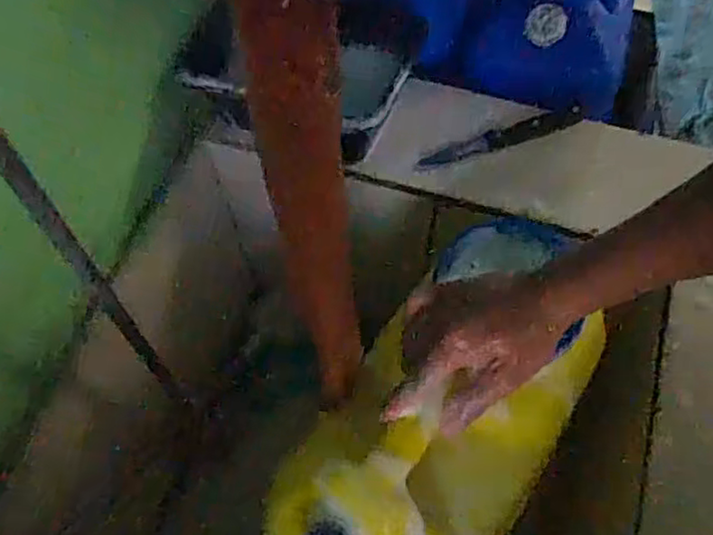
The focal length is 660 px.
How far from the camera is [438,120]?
2.169 ft

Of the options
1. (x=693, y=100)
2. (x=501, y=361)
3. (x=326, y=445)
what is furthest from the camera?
(x=693, y=100)

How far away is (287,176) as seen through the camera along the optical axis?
0.621 metres

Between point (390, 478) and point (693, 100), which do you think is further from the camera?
point (693, 100)

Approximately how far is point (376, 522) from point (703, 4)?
932 millimetres

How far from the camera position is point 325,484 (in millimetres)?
448

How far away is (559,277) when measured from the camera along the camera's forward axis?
0.470 meters

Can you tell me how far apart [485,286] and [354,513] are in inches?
7.35

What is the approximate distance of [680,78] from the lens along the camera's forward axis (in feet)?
2.967

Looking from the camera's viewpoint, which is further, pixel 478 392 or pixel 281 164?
pixel 281 164

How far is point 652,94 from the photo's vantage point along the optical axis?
89.0cm

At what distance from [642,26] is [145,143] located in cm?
75.3

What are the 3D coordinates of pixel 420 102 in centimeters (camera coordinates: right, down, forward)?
(6.5, -16.6, 66.3)

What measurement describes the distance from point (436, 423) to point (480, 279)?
112 millimetres

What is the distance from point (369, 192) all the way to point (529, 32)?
22.8 cm

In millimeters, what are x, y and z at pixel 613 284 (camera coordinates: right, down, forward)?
(179, 12, 459)

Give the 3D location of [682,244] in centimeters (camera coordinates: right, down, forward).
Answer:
(22.8, -1.6, 45.9)

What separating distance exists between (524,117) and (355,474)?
0.399m

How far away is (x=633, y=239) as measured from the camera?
0.470 metres

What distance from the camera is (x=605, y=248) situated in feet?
1.560

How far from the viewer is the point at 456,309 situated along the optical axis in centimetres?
48.5

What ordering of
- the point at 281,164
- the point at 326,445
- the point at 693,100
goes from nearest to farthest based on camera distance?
the point at 326,445 < the point at 281,164 < the point at 693,100

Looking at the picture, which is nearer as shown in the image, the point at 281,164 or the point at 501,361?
the point at 501,361
